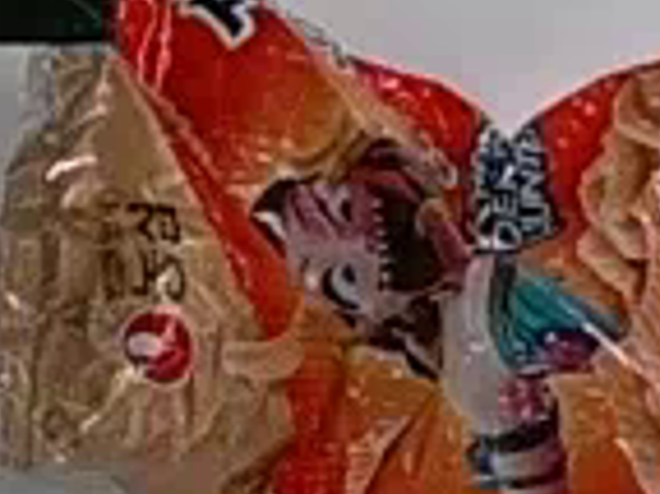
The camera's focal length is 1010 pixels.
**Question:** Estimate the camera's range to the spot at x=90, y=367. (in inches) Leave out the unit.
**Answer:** 7.6

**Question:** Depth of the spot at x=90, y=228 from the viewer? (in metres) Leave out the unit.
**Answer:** 0.199

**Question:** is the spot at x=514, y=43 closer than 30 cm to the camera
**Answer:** No.

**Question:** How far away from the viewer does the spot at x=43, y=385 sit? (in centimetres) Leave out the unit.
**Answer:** 19.5

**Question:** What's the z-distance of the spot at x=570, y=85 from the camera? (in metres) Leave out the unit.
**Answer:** 0.359

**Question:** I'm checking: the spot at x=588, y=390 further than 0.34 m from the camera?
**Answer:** No.

